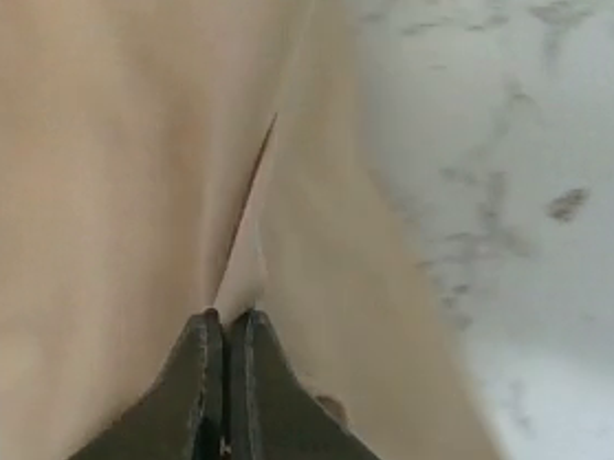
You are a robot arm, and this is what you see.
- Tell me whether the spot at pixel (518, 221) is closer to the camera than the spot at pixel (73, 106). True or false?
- true
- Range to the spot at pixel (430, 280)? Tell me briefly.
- 24.9 cm from the camera.
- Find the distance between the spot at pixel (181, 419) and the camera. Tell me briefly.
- 9.5 cm from the camera.
